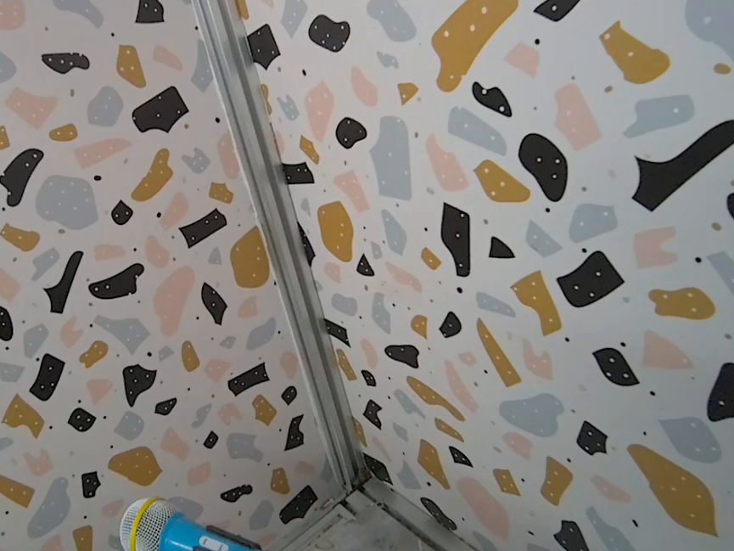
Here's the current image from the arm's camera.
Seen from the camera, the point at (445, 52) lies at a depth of 0.424 m.
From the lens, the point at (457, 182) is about 0.466 m away.
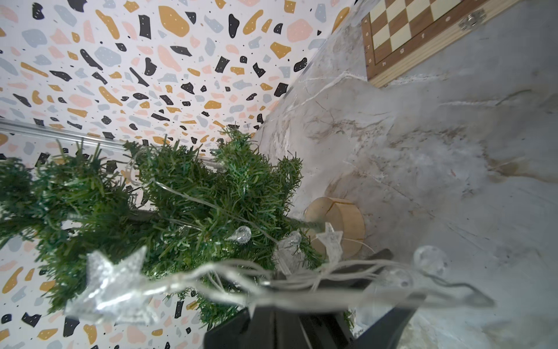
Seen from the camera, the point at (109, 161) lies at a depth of 0.792 m.
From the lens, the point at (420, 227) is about 0.247 m away.
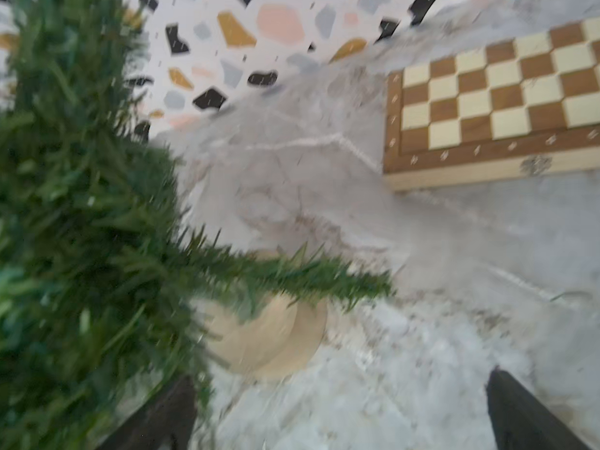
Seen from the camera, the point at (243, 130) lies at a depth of 0.465 m.
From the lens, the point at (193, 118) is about 0.567 m away.
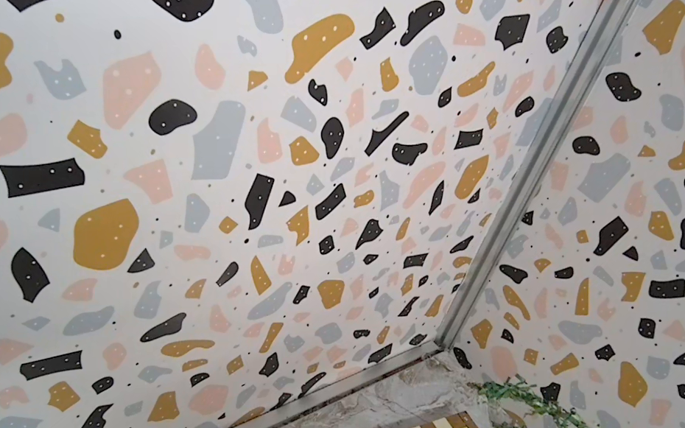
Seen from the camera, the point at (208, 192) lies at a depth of 0.451 m.
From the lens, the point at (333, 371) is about 0.782 m away.
